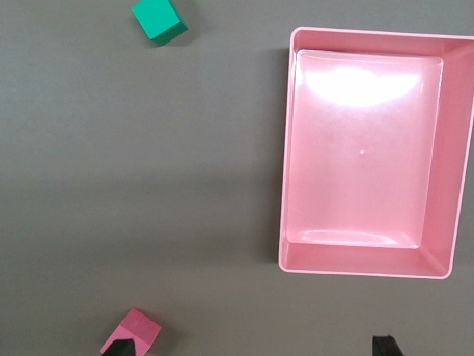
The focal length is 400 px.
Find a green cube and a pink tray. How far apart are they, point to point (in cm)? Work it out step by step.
Green cube: pixel (158, 16), depth ≈ 53.9 cm
Pink tray: pixel (379, 122), depth ≈ 61.2 cm
Gap in the image plane ≈ 34.2 cm
Depth gap = 61.2 - 53.9 = 7.3 cm
Total distance = √(gap in the image plane² + depth gap²) = √(34.2² + 7.3²) = 35.0 cm
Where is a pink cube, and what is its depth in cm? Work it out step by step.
Location: (137, 327)
Edges: (116, 328), (146, 351)
Size in the image = √((146 - 116)² + (351 - 328)²) = 38 px
True size ≈ 5.8 cm
Depth = focal length · true size / size in the image = 400 · 5.8 / 38 = 61.1 cm
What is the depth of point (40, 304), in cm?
67.5
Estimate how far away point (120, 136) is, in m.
0.619
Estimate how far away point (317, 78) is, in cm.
59.9
